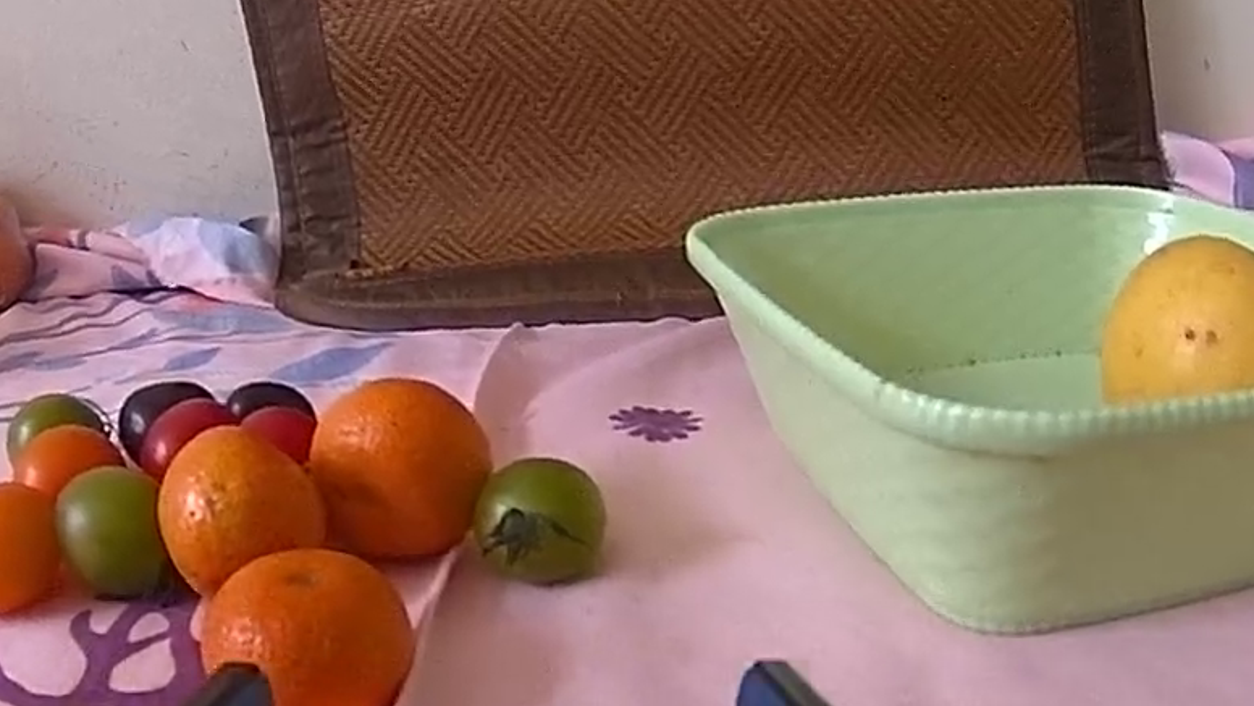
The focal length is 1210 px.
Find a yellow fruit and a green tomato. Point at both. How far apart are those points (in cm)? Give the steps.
Yellow fruit: pixel (1204, 317), depth ≈ 22.5 cm
Green tomato: pixel (540, 521), depth ≈ 24.7 cm
Difference across the image ≈ 14.8 cm
Depth difference = 24.7 − 22.5 = 2.2 cm
Distance = √(difference across the image² + depth difference²) = √(14.8² + 2.2²) = 15.0 cm
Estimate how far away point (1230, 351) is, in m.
0.219
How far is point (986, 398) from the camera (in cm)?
32.6
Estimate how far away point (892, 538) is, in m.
0.236
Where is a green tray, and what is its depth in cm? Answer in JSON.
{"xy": [917, 338], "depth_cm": 34.7}
